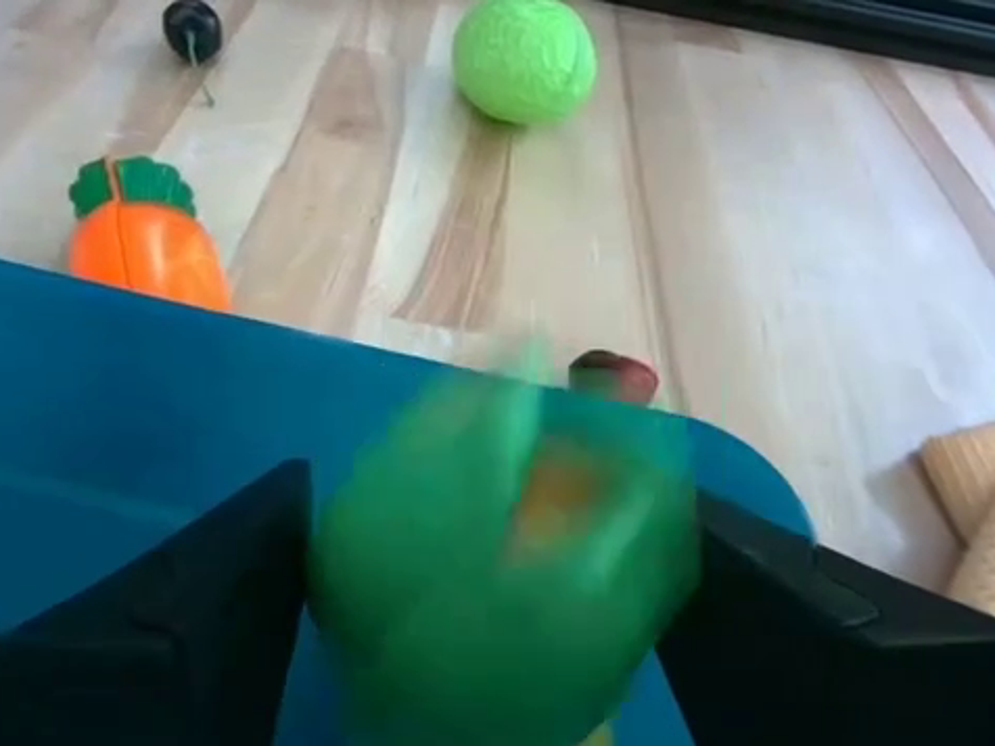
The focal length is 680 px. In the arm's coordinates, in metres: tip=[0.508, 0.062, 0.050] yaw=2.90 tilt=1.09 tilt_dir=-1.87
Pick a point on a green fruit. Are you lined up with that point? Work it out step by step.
Green fruit: at (498, 548)
Going straight down, the gripper lands at: (434, 626)
Error right in the picture ≈ -0.004 m
Error up in the picture ≈ -0.024 m (measured in the arm's xy plane; from this camera angle, the point appears above the landing spot)
Picture right, in the arm's axes = (cos(yaw), sin(yaw)) = (cos(2.90), sin(2.90)) = (-0.971, 0.239)
Picture up, in the arm's axes = (-sin(yaw), cos(yaw)) = (-0.239, -0.971)
Move = error right × picture right + error up × picture up = -0.004 × (-0.971, 0.239) + (-0.024) × (-0.239, -0.971) = (0.010, 0.022) m
New position = tip + move = (0.508, 0.062) + (0.010, 0.022) = (0.518, 0.084) m
Distance to move = √(0.010² + 0.022²) = 0.024 m
Lined up (within 0.02 m)? 0.024 ≥ 0.02, so no
